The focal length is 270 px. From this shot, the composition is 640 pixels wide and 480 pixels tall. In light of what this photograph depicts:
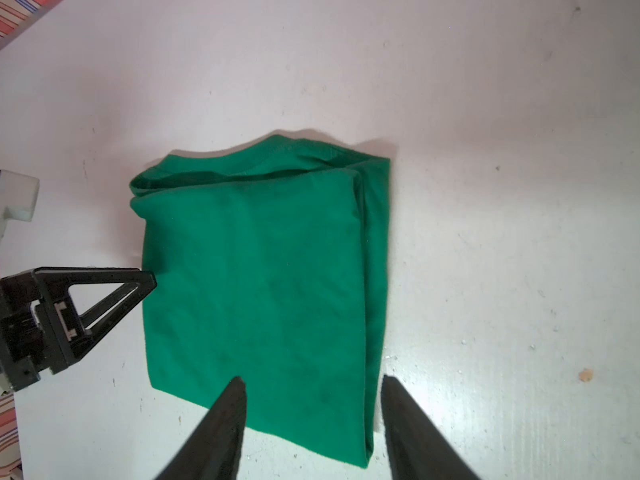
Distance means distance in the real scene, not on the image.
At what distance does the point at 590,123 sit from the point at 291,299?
0.678 ft

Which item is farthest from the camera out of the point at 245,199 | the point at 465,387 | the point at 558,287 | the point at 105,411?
the point at 105,411

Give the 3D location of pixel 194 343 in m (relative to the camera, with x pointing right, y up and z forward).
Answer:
(-0.125, -0.096, 0.265)

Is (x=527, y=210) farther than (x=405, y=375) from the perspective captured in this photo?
No

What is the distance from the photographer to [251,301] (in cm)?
22.8

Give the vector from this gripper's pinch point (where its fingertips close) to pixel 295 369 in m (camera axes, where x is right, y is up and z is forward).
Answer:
(-0.017, -0.048, 0.122)

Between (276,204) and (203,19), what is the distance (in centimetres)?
18.6

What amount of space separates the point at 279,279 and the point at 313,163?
8.9 cm

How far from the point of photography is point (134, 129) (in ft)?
0.96

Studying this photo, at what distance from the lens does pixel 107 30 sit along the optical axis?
304 millimetres

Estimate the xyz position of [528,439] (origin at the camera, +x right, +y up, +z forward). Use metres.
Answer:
(0.127, -0.114, 0.168)

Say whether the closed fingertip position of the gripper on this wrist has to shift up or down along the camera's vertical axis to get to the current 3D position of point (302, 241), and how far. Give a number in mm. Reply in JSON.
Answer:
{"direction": "up", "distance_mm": 49}

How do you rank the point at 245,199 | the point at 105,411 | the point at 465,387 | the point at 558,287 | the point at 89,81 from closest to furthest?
1. the point at 558,287
2. the point at 465,387
3. the point at 245,199
4. the point at 89,81
5. the point at 105,411

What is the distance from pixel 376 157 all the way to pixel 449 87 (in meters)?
0.06

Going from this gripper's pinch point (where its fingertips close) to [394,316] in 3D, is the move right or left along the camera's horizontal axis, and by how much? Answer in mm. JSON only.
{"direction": "right", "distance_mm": 57}

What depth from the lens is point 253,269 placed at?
225 mm

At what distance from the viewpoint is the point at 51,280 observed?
0.649 ft

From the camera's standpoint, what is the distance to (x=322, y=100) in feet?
0.67

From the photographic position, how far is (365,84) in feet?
0.63

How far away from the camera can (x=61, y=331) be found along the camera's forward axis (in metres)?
0.20

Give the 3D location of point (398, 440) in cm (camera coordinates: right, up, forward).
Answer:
(2.3, -5.4, 7.9)

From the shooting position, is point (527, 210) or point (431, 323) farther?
point (431, 323)

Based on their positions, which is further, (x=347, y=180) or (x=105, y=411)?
(x=105, y=411)

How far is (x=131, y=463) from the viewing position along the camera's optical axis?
34.1 centimetres

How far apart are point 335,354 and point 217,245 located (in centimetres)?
13.4

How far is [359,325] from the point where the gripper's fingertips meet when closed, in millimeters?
103

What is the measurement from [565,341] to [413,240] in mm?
98
